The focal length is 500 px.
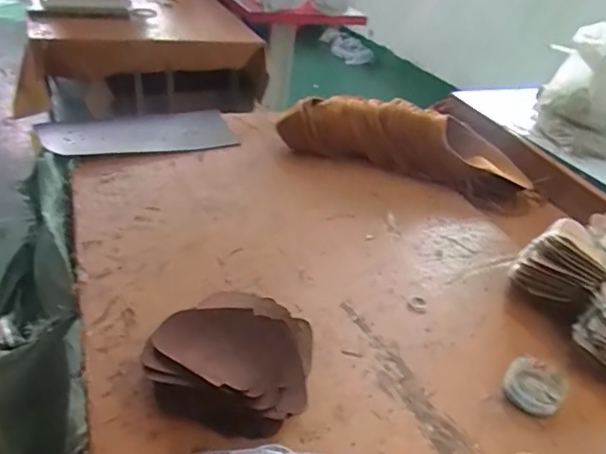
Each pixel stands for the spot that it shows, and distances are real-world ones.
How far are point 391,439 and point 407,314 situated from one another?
7.70 inches

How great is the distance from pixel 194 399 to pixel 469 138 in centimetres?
78.4

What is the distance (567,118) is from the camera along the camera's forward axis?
107.8 cm

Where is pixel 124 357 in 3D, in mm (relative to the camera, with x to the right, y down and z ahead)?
(-199, 145, 561)

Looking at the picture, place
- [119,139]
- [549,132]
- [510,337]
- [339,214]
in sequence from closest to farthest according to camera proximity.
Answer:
[510,337]
[339,214]
[119,139]
[549,132]

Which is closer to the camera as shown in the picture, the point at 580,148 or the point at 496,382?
the point at 496,382

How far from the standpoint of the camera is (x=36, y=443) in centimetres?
74.2

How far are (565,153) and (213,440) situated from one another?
93.9 cm

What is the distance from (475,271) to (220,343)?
1.447ft

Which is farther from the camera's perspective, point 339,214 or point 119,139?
point 119,139

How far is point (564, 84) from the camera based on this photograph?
111.8cm

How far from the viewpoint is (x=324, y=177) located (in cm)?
96.1

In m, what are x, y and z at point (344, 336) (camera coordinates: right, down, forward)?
(0.051, 0.137, 0.629)

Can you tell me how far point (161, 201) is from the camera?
2.716 ft

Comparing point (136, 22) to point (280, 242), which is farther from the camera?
point (136, 22)

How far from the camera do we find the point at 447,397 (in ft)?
1.90

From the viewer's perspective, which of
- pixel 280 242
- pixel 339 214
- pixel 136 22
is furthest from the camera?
pixel 136 22

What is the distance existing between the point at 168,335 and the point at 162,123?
0.60 meters

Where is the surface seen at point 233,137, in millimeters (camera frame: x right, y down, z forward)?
(-144, -187, 1047)

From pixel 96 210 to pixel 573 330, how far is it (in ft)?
2.29

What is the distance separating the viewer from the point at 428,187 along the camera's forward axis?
0.98 metres

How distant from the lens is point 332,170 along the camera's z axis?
0.99 m

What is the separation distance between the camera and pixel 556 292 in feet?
2.30
